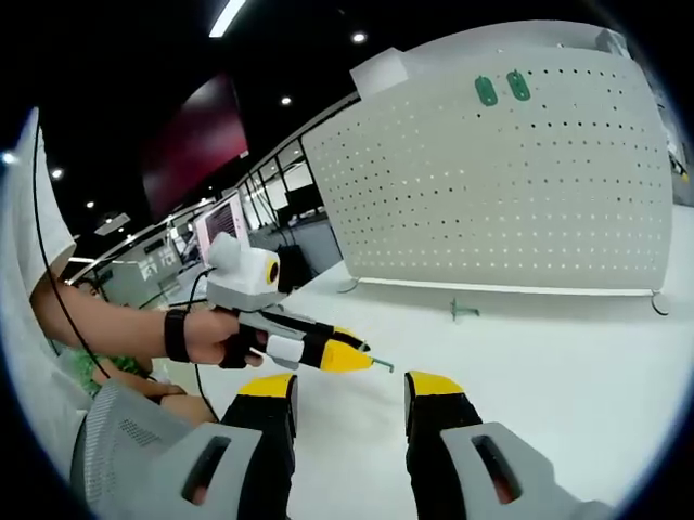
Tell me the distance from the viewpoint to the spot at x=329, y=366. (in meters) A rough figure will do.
Depth: 0.20 meters.
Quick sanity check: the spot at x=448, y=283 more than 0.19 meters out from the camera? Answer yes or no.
Yes
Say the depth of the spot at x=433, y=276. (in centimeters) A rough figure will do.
Maybe 42 centimeters.
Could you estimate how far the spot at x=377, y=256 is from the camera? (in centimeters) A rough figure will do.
I'd say 49 centimeters.
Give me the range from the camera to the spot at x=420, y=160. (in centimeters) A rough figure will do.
It's roughly 33 centimeters from the lens.
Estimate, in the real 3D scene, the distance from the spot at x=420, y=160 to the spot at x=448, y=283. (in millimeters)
Roughly 226 millimeters.
